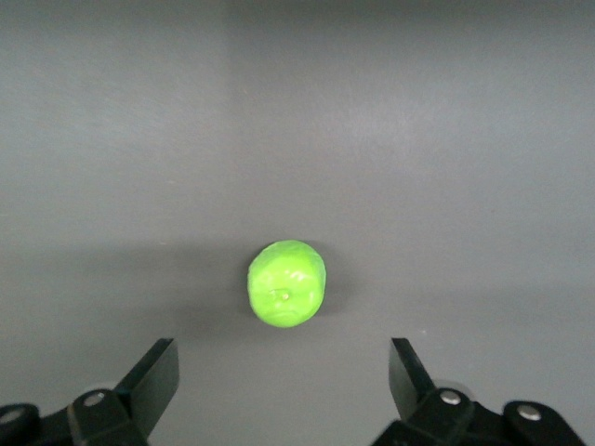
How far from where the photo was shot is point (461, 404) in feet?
0.330

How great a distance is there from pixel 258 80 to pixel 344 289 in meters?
0.221

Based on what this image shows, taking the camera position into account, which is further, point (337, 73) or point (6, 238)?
point (6, 238)

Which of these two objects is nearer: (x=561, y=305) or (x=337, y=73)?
(x=337, y=73)

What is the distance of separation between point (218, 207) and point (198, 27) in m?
0.168

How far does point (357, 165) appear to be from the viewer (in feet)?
1.146

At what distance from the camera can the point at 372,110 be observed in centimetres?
34.1

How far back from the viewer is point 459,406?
10.0 centimetres

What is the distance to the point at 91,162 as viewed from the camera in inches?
13.69

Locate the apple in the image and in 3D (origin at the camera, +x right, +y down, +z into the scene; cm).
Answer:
(285,283), at (-1.2, 4.9, 29.6)

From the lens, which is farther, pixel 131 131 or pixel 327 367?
pixel 327 367

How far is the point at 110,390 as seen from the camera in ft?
0.367

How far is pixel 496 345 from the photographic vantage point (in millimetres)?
380

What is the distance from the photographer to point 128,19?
32.8 cm

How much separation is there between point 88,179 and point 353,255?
273 millimetres

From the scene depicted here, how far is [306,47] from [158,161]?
0.177m

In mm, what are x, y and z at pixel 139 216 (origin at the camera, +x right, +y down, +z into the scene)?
(-159, -8, 356)

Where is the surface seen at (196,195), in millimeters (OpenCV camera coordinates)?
(-101, -28, 353)
